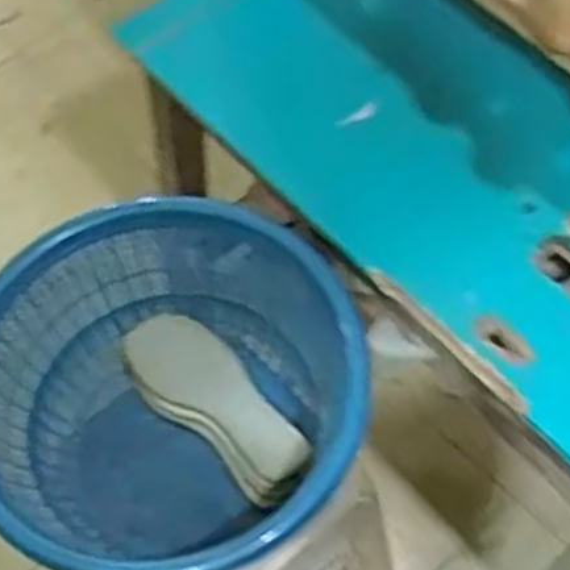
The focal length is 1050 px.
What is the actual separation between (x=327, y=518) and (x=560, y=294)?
1.104 feet

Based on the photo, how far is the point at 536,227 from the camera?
105.2cm

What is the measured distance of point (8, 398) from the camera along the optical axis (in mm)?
1060

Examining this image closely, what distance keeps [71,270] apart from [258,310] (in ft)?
0.66

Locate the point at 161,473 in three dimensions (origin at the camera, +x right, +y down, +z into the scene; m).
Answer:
(-0.138, 0.211, 1.165)

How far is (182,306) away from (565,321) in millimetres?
413

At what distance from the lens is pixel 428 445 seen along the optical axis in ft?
4.96

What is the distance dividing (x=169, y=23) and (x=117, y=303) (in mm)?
312

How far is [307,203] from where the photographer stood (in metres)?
1.15

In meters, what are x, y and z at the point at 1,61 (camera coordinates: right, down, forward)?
(-0.543, -0.425, 2.082)

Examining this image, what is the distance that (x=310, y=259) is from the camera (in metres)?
1.07

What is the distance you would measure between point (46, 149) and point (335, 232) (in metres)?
0.88

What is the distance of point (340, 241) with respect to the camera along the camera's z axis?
3.776 feet

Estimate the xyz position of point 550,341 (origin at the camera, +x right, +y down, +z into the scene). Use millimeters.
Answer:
(256, 55, 1013)

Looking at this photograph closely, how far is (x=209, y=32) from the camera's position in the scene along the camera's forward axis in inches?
46.28

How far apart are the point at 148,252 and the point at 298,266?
158 mm

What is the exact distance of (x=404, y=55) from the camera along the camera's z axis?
1.11 metres

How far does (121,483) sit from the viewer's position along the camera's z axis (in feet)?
3.78
